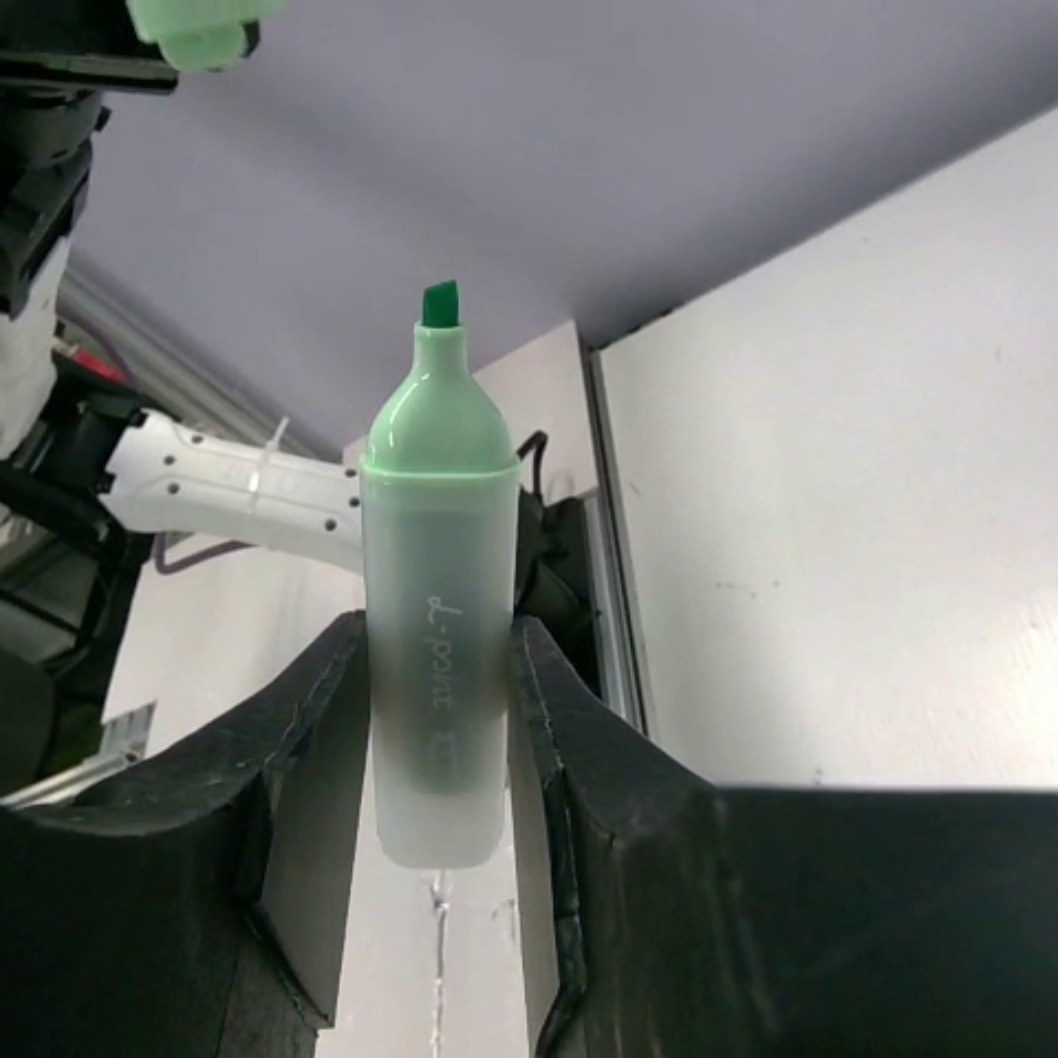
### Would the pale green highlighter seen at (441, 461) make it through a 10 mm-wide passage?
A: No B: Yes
A

